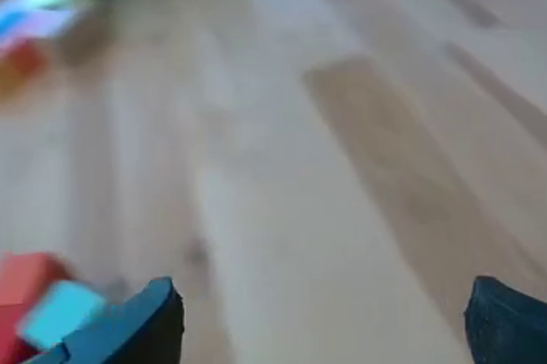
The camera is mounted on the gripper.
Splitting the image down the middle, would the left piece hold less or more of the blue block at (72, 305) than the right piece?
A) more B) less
A
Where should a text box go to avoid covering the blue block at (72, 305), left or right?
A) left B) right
B
